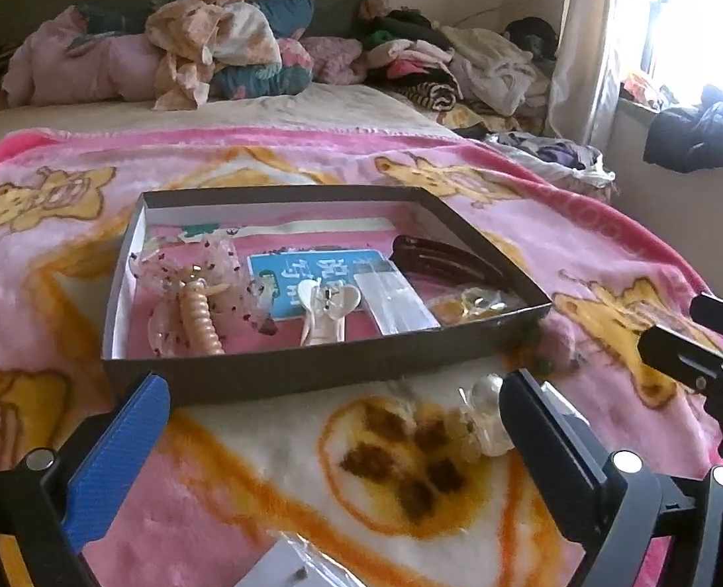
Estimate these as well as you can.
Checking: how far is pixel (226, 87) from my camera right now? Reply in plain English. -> The z-distance from the camera to pixel (226, 87) is 101.6 cm.
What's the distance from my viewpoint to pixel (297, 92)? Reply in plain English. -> The depth of pixel (297, 92) is 118.2 cm.
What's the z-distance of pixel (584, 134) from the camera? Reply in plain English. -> The distance from the camera to pixel (584, 134) is 154.0 cm.
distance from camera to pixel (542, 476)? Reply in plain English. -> Pixel (542, 476) is at a depth of 8.1 cm.
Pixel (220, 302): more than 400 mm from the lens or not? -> No
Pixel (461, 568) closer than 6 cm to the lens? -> No
